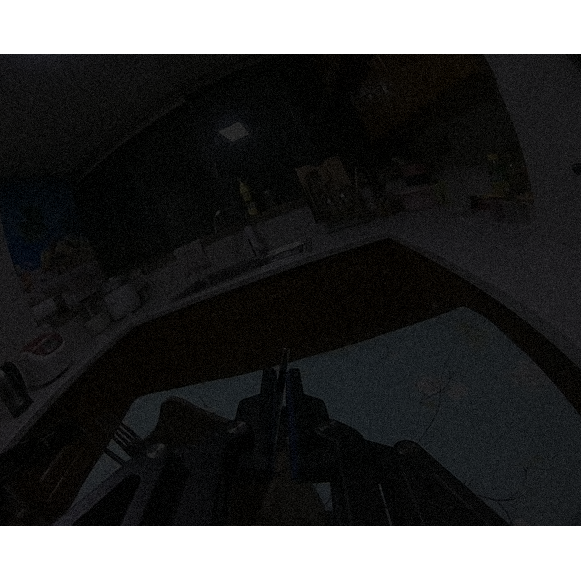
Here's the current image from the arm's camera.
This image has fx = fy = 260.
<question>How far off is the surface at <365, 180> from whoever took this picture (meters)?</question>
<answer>1.41</answer>
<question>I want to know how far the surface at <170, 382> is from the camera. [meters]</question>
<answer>1.43</answer>
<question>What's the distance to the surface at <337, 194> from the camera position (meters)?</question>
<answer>1.38</answer>
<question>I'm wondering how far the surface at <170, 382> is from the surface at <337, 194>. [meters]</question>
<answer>1.50</answer>
